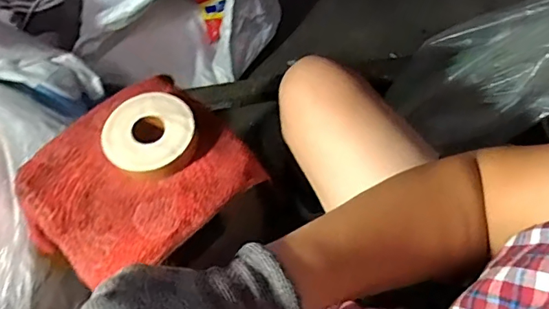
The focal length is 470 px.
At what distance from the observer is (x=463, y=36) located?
0.699 metres

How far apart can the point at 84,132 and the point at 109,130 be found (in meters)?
0.060

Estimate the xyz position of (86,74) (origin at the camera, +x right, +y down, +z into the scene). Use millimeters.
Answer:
(-295, -129, 782)

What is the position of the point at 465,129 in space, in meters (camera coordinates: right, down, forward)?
(0.290, -0.038, 0.686)

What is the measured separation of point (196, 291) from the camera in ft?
0.843

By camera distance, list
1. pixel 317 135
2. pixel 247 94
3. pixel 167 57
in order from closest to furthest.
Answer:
pixel 317 135, pixel 247 94, pixel 167 57

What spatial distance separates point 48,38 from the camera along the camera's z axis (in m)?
1.105

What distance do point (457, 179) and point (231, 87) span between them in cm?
69.4

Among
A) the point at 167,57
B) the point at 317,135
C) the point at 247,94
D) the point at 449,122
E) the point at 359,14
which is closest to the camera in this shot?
the point at 317,135

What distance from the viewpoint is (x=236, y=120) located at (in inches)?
38.71

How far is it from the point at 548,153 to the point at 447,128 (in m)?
0.376

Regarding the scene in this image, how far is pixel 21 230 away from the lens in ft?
2.053

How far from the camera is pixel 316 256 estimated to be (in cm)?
28.2

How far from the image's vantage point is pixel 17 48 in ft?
2.218

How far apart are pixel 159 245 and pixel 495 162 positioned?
1.155ft

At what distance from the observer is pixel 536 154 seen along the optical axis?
321mm

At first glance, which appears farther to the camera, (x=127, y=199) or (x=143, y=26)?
(x=143, y=26)

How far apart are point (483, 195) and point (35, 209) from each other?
0.469 meters

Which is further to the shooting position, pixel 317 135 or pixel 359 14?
pixel 359 14

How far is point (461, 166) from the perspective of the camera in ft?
1.139

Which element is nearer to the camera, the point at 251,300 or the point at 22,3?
the point at 251,300

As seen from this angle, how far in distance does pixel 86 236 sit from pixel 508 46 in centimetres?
56.4

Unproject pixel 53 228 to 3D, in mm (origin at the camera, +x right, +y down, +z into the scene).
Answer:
(-232, 76, 540)
